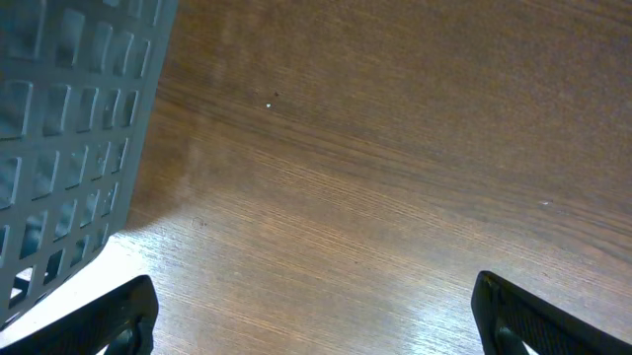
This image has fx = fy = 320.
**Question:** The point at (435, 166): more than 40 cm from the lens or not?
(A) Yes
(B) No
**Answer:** (B)

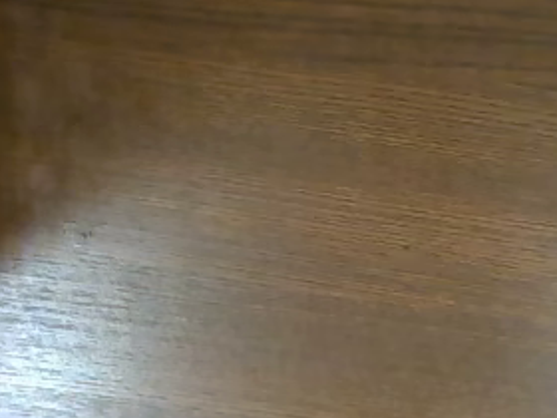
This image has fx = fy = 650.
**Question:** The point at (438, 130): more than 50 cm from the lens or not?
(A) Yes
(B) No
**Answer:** (B)

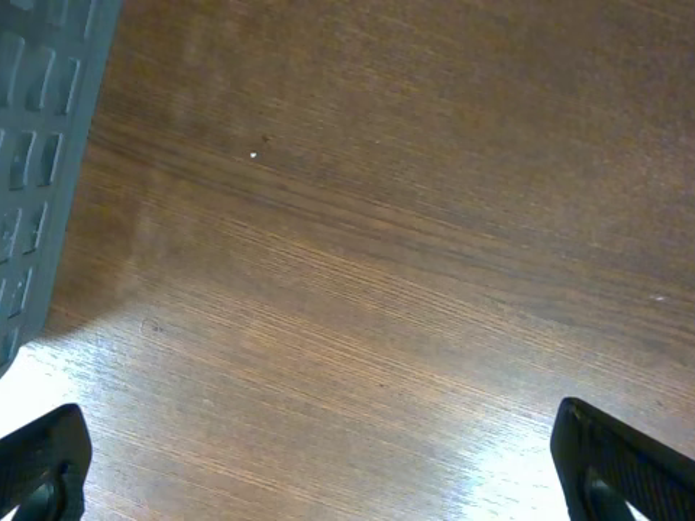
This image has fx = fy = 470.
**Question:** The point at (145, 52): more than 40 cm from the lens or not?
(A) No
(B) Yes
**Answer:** (A)

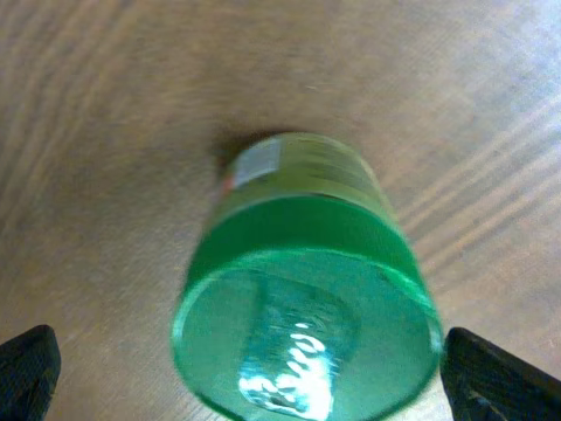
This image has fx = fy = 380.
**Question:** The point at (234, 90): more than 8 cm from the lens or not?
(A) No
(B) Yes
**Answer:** (B)

